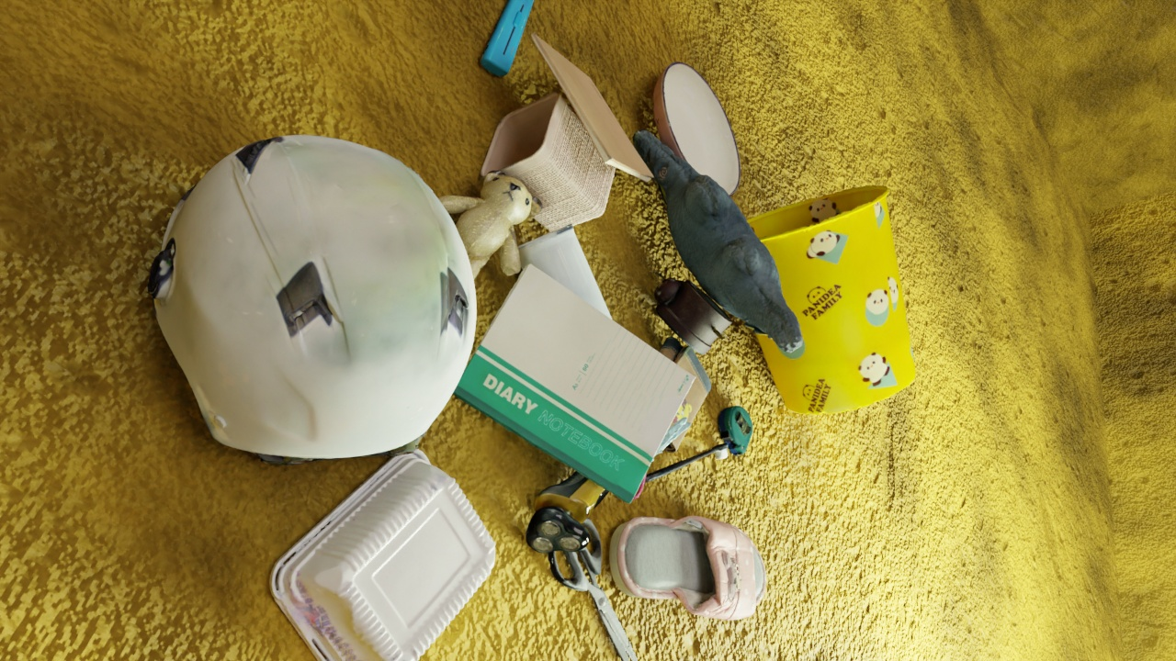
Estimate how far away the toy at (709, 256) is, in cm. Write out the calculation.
Opposite edges: (639, 131), (795, 357)
Real size across the line of sight ≈ 32.8 cm
Size in pixels = √((795 − 639)² + (357 − 131)²) = 275 px
Focal length ≈ 840 px
Depth = focal length × real size / size in pixels = 840 × 32.8 / 275 = 100.2 cm
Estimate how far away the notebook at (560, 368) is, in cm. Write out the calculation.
Opposite edges: (485, 333), (663, 446)
Real size across the line of sight ≈ 20.6 cm
Size in pixels = √((663 − 485)² + (446 − 333)²) = 211 px
Depth = focal length × real size / size in pixels = 840 × 20.6 / 211 = 82.0 cm
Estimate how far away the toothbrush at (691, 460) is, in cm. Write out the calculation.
Opposite edges: (646, 476), (728, 449)
Real size across the line of sight ≈ 10.3 cm
Size in pixels = √((728 − 646)² + (476 − 449)²) = 86 px
Depth = focal length × real size / size in pixels = 840 × 10.3 / 86 = 100.6 cm
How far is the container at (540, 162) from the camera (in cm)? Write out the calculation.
Opposite edges: (509, 113), (586, 222)
Real size across the line of sight ≈ 14.0 cm
Size in pixels = √((586 − 509)² + (222 − 113)²) = 133 px
Depth = focal length × real size / size in pixels = 840 × 14.0 / 133 = 88.4 cm
